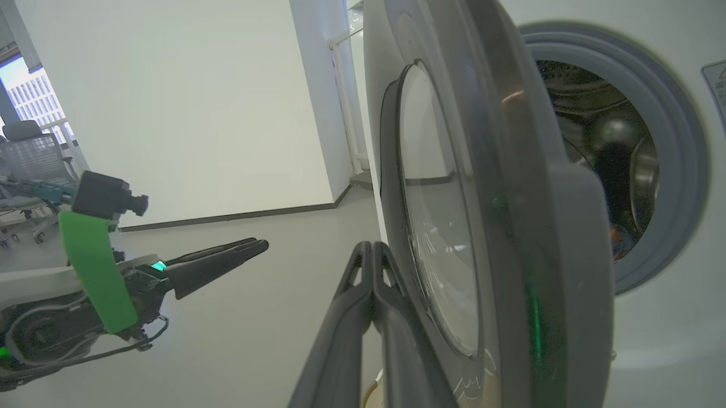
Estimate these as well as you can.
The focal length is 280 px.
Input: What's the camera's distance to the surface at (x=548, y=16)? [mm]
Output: 254 mm
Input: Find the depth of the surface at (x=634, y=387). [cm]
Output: 27.6 cm
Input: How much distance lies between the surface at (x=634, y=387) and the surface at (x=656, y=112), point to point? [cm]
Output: 28.7 cm
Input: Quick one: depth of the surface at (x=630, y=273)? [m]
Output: 0.267 m
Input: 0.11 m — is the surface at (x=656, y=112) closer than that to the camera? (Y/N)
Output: N
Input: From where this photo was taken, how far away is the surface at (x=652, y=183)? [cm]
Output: 24.1 cm
